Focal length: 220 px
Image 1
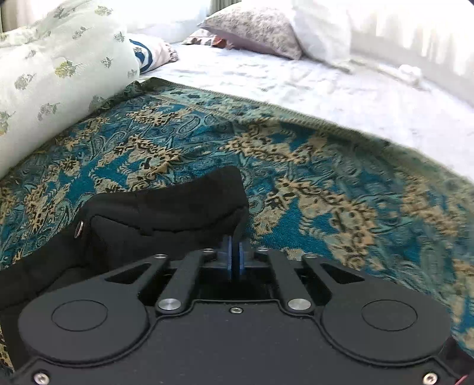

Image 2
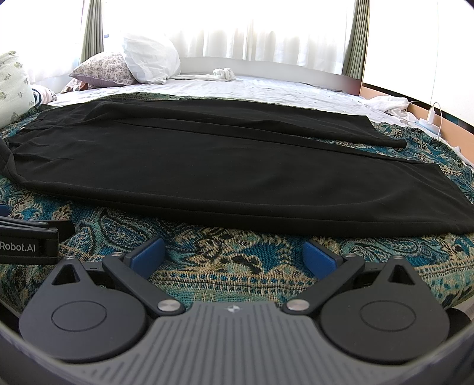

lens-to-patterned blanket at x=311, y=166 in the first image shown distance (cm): 24.0
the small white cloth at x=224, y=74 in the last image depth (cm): 116.2
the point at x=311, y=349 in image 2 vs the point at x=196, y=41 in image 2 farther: point at x=196, y=41 in image 2
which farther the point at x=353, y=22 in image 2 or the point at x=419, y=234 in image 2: point at x=353, y=22 in image 2
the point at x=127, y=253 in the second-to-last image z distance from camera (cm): 14.1
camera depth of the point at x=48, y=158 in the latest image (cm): 22.9
